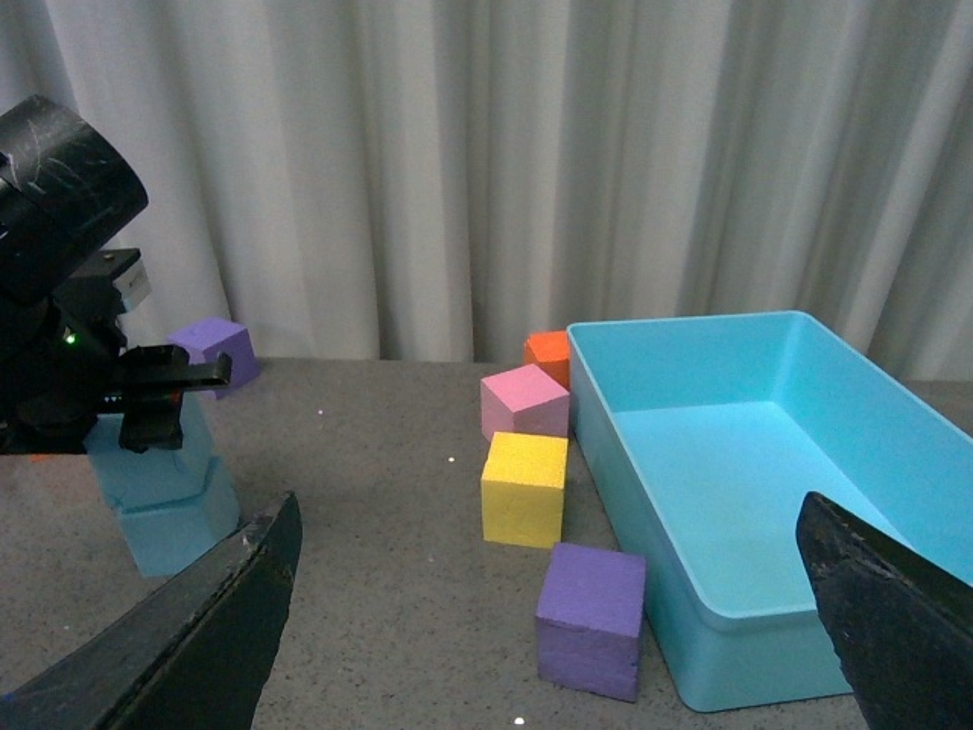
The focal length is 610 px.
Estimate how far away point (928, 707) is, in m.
0.073
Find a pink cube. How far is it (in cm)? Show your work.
Position in the image: (522, 402)
Opposite edges: (481, 402), (569, 400)
Apparent size = √((569 − 481)² + (402 − 400)²) = 88 px
True size ≈ 7.8 cm
Depth = focal length × true size ÷ apparent size = 610 × 7.8 ÷ 88 = 54.1 cm
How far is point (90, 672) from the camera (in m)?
0.064
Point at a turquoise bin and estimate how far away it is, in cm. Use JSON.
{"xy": [710, 422], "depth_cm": 58.1}
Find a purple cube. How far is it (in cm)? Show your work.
Position in the image: (589, 607)
Opposite edges: (584, 689), (594, 548)
Apparent size = √((594 − 584)² + (689 − 548)²) = 141 px
True size ≈ 7.9 cm
Depth = focal length × true size ÷ apparent size = 610 × 7.9 ÷ 141 = 34.2 cm
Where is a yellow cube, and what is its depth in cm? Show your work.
Position in the image: (522, 485)
Opposite edges: (518, 544), (527, 433)
Apparent size = √((527 − 518)² + (544 − 433)²) = 111 px
True size ≈ 8.2 cm
Depth = focal length × true size ÷ apparent size = 610 × 8.2 ÷ 111 = 45.1 cm
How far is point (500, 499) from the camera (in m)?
0.428
